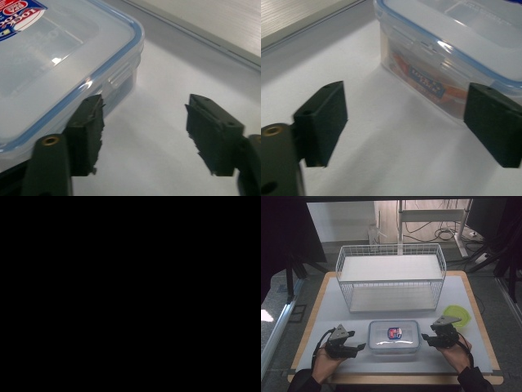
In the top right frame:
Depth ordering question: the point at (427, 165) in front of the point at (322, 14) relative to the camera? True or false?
True.
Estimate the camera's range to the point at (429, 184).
13 cm.
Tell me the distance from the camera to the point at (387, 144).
14 cm.
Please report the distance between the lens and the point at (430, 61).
12 cm.
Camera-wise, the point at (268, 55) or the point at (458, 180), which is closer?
The point at (458, 180).
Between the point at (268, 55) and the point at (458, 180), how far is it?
21 cm.
